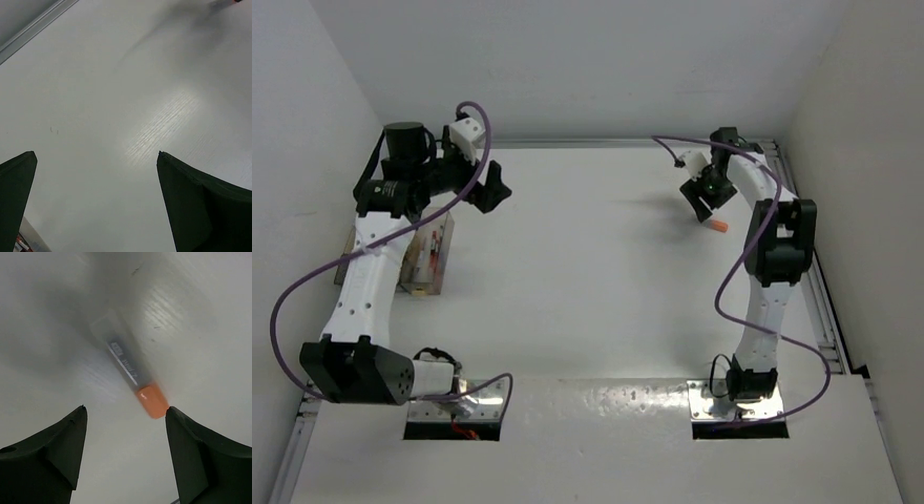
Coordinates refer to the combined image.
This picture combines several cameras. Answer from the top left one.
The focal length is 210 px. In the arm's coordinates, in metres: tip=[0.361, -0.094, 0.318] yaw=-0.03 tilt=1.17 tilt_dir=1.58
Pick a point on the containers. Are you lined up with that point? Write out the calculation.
Containers: at (25, 246)
Going straight down, the gripper lands at: (114, 182)
Gap right in the image ≈ -0.178 m
Gap up in the image ≈ -0.122 m
Image right, in the arm's axes = (cos(yaw), sin(yaw)) = (cos(-0.03), sin(-0.03)) = (1.000, -0.030)
Image up, in the arm's axes = (-sin(yaw), cos(yaw)) = (0.030, 1.000)
Move = gap right × image right + gap up × image up = -0.178 × (1.000, -0.030) + (-0.122) × (0.030, 1.000) = (-0.182, -0.117) m
Target = tip + move = (0.361, -0.094) + (-0.182, -0.117) = (0.179, -0.211) m
Distance to move = √((-0.182)² + (-0.117)²) = 0.216 m
Lined up (within 0.02 m)? 0.216 ≥ 0.02, so no
